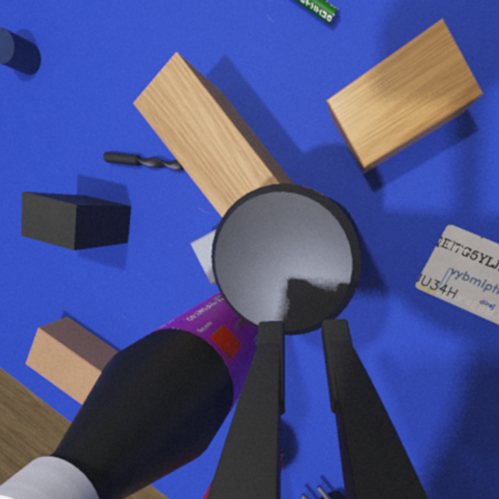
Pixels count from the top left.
the spot at pixel 116,5 left-right relation to gripper: Left.
L/R of the drill bit w.r.t. gripper: Left.
lateral gap from the fingertips to the can at pixel 286,257: Left by 0.6 cm.
the drill bit along-axis offset from the gripper tips: 18.3 cm.
gripper lateral delta to the card: Right by 14.5 cm.
closest to claw, the battery or the block at pixel 404,97: The block.
